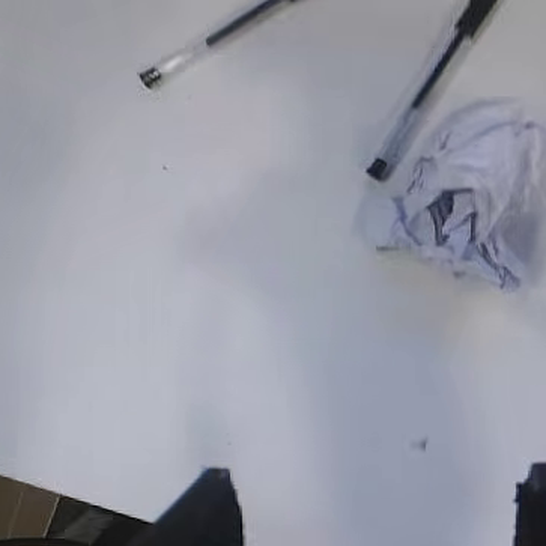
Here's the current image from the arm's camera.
Is the target, the paper located at (468, 196), left or right of where the fingers are?
Right
How far does the hand need to go straight ahead to be even with the paper located at (468, 196)?
20.2 cm
